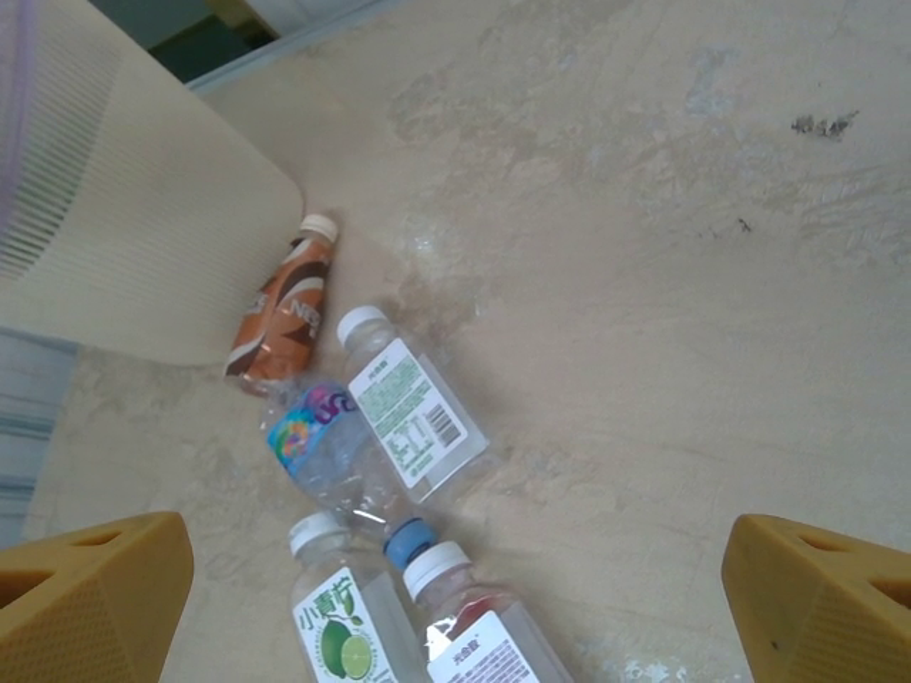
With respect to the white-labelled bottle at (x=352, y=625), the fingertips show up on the right side of the frame.
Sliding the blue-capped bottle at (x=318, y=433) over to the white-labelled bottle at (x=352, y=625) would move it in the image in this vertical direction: down.
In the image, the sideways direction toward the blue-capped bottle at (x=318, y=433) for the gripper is left.
